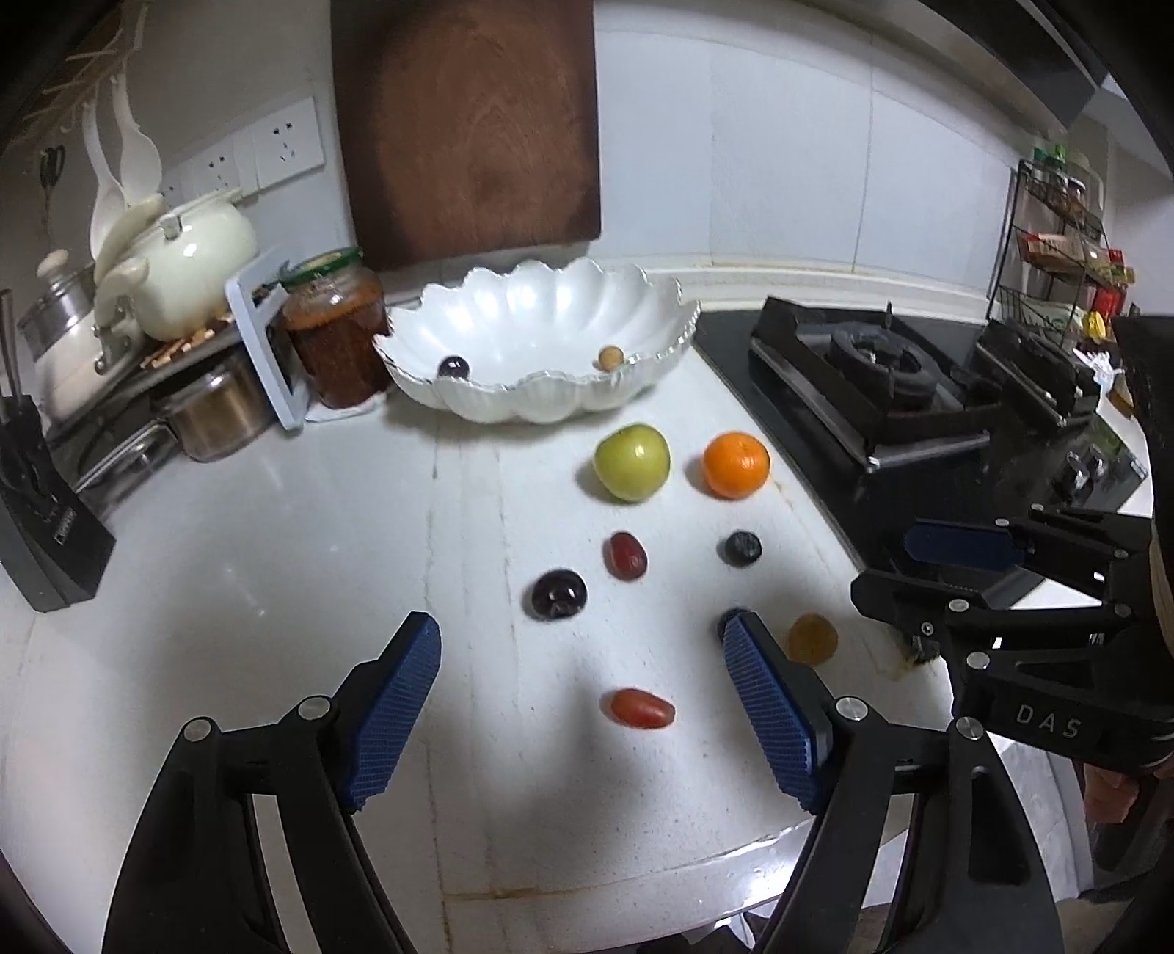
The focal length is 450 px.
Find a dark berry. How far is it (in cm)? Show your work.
Pixel: (560, 591)
Opposite edges: (531, 598), (586, 588)
Span in the image = √((586 − 531)² + (598 − 588)²) = 56 px
Real span ≈ 2.8 cm
Distance from the camera = focal length × real span ÷ span in the image = 450 × 2.8 ÷ 56 = 22.5 cm
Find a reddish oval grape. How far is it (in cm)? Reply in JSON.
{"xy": [633, 707], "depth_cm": 18.5}
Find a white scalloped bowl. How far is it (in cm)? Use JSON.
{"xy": [532, 329], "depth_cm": 46.4}
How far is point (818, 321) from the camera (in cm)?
37.3
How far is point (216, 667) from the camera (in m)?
0.205
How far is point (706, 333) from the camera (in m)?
0.451
